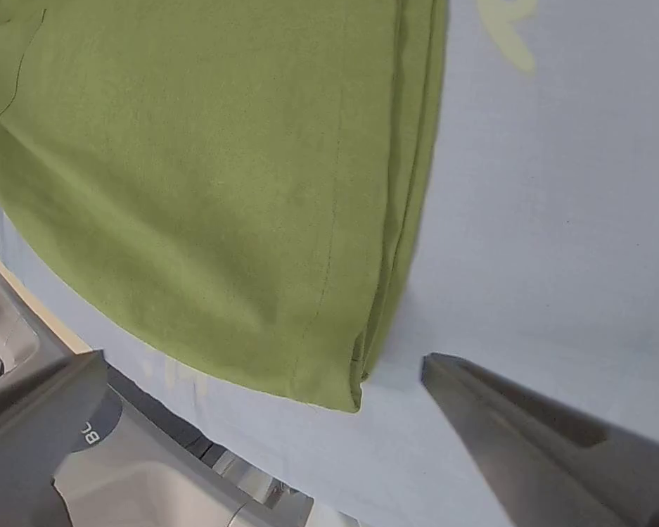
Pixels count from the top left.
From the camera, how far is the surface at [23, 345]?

0.288 metres

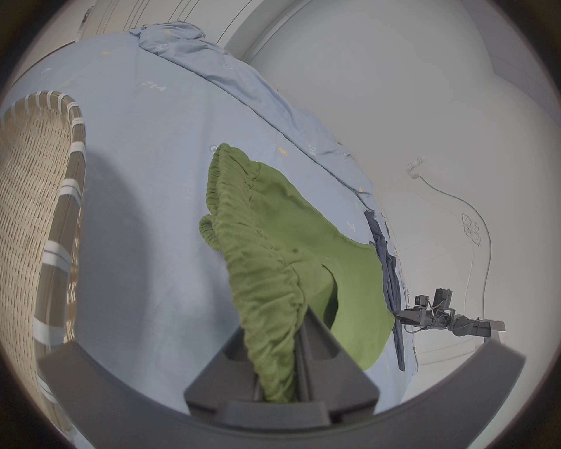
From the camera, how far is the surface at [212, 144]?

0.209 metres

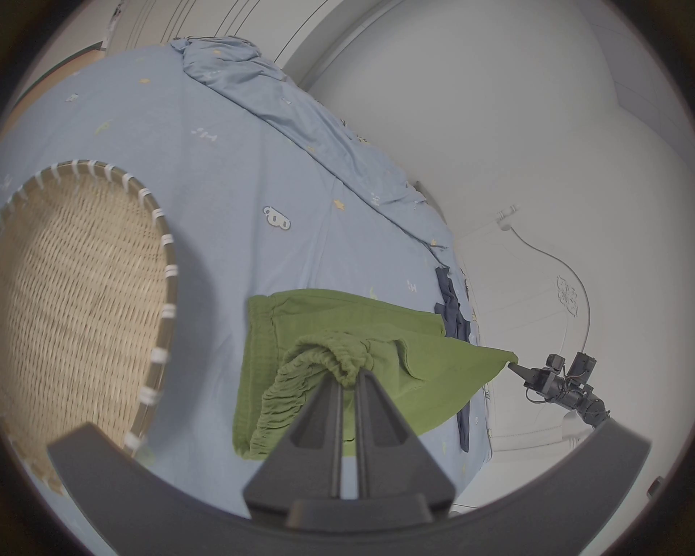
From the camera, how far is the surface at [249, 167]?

0.286 metres

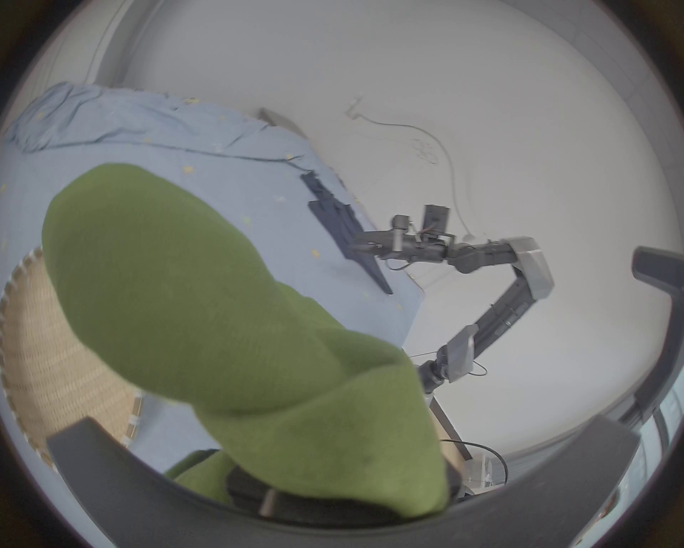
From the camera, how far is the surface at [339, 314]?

0.547 metres

